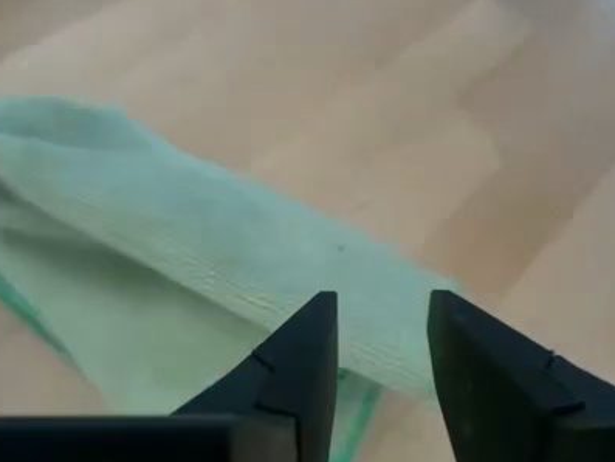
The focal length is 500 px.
- Still short of the sage cloth at pixel [163, 241] after the jaws advance 6.4 centimetres straight ahead? Return a boolean.
- True
- Relative to where the hand is now, is the sage cloth at pixel [163, 241] left or right?
- Left
